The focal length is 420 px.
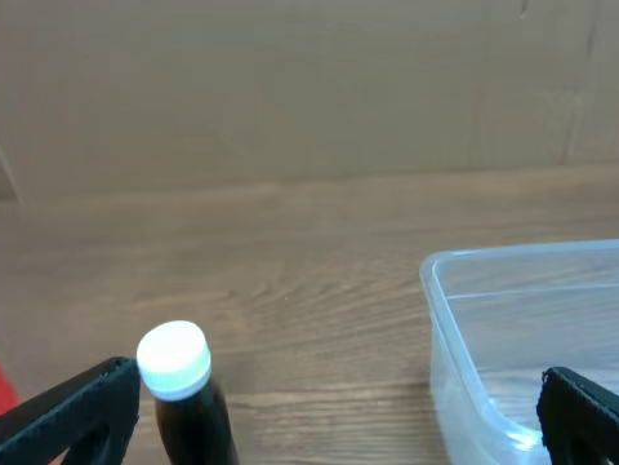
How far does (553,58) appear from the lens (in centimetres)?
53.4

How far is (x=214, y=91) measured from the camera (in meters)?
0.550

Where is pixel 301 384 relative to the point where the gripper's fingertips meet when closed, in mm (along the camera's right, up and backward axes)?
(-11, -75, -206)

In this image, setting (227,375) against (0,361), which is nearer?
(227,375)

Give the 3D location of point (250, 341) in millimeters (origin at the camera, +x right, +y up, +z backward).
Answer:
(-47, -88, -343)

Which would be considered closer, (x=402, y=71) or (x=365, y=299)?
(x=365, y=299)

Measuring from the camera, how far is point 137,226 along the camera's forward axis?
53.3cm

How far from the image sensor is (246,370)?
31.7 cm

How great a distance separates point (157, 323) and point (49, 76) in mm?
371

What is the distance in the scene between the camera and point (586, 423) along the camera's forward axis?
7.5cm

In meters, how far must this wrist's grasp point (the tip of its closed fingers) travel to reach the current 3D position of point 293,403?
0.211

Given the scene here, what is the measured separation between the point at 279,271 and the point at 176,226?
6.80 inches

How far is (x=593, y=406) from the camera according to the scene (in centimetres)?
7.3

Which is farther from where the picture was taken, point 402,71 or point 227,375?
point 402,71

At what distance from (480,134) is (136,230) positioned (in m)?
0.479

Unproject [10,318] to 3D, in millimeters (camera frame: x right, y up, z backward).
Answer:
(-270, -78, -396)

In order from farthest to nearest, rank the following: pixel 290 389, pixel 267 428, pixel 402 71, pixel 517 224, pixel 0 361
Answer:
pixel 402 71 → pixel 517 224 → pixel 0 361 → pixel 290 389 → pixel 267 428

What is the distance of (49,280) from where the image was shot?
44.3 cm

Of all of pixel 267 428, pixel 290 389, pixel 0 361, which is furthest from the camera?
pixel 0 361

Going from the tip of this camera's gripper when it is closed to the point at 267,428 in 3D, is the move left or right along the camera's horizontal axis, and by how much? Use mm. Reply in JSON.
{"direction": "left", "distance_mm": 32}

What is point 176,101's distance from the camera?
1.824 ft

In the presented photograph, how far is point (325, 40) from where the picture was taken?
0.521 m

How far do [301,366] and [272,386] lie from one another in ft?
0.087

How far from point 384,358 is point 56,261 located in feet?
1.242

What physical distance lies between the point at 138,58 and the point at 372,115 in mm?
303

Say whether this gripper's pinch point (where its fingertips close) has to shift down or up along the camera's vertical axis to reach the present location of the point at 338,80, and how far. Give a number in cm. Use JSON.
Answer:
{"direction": "up", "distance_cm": 23.2}

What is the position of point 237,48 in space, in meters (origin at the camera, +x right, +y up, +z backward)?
(-0.088, 0.227, -0.524)
